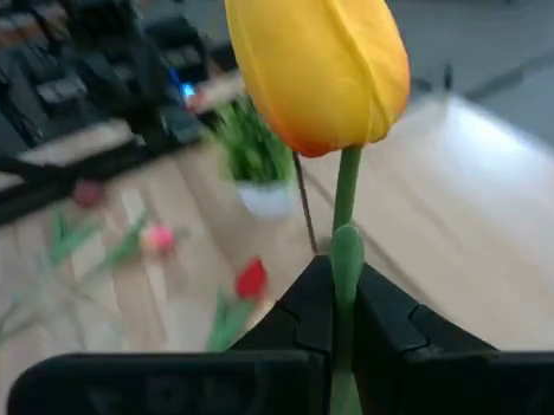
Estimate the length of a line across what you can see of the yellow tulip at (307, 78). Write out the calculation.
True size ≈ 3.8 cm
Endpoints: (244, 78), (408, 78)
Size in the image = 408 − 244 = 164 px
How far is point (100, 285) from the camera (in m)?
0.487
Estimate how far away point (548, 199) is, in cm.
31.9
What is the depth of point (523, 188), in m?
0.330
